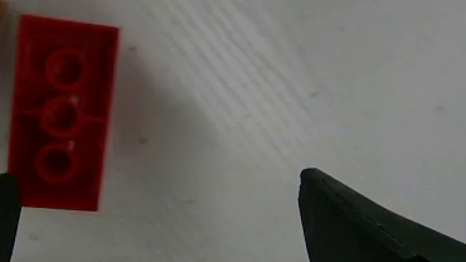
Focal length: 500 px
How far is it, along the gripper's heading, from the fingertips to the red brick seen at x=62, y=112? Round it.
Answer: 0.03 meters.
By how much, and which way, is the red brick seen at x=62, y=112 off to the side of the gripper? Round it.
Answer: Left: 0.03 meters.
